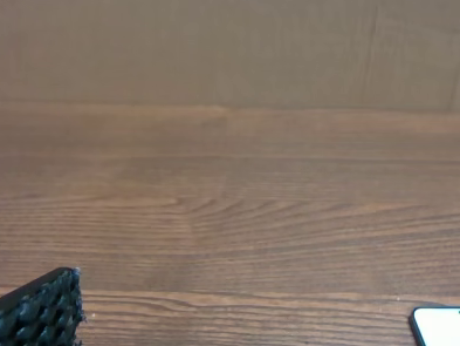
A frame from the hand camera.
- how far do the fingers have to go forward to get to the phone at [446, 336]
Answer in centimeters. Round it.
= 11
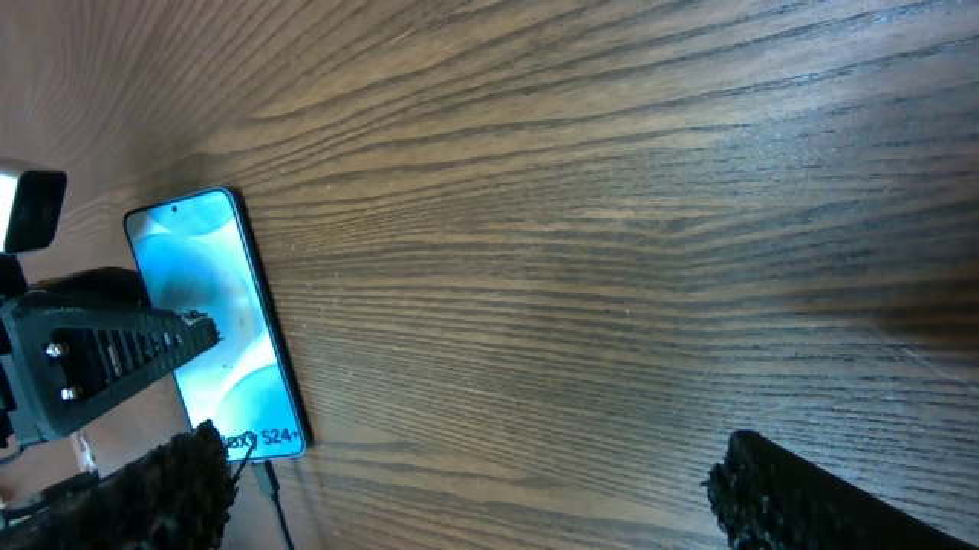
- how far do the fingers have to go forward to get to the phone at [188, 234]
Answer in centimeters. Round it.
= 18
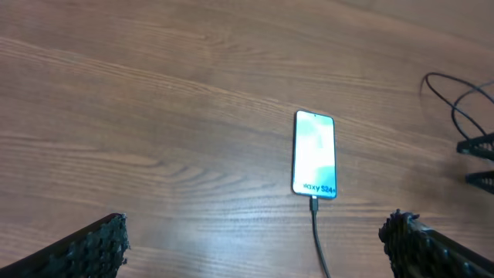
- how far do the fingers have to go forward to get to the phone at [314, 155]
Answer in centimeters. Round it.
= 31
